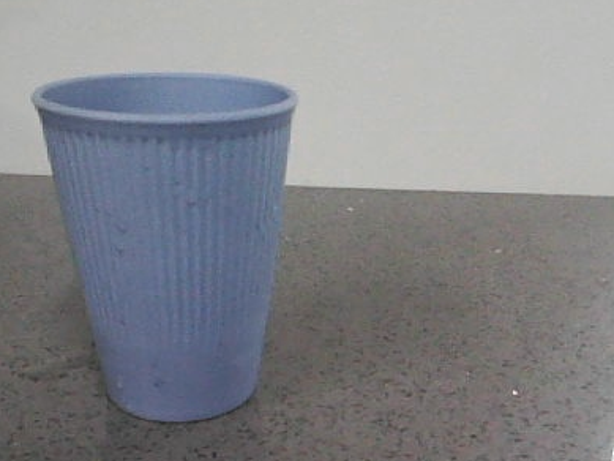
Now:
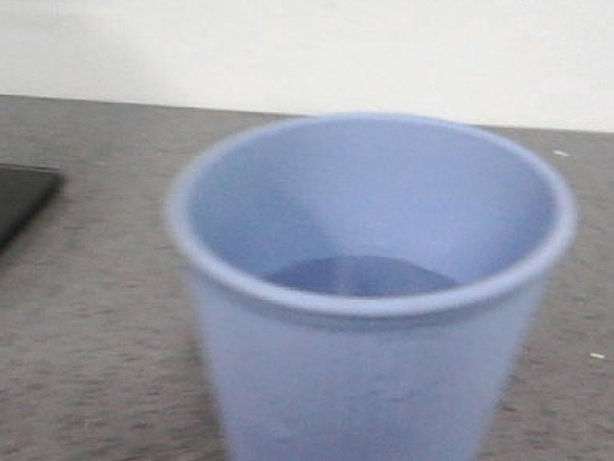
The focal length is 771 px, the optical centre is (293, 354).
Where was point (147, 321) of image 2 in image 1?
[25, 292]
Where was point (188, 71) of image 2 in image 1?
hidden
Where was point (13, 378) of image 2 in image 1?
out of view
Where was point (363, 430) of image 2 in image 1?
[178, 233]
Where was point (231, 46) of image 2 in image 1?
hidden
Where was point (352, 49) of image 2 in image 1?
hidden
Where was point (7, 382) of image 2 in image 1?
out of view
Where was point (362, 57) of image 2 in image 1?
hidden
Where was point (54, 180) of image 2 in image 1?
out of view
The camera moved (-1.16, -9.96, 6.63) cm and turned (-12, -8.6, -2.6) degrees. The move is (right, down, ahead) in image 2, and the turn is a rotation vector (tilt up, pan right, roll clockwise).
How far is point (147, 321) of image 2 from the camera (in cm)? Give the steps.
Match in image 1: (25, 292)
Lens distortion: small
Without the rotation = (25, 292) rotated by (12, 8.6, 2.6) degrees = (148, 120)
Disparity in y = 120 - 321 = -201 px
Pixels from centre = 120 - 354 = -234 px
Depth = (focal length * move down - pixels from centre * move ahead) / disparity = (771 * (-9.96) - (-234) * 6.63) / (-201) = (-7679.16 - (-1551.42)) / (-201) = -6127.74 / (-201) = 30.5 cm
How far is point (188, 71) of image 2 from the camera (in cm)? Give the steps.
Match in image 1: hidden, so can't triangulate
Estimated depth ≈ 45.1 cm
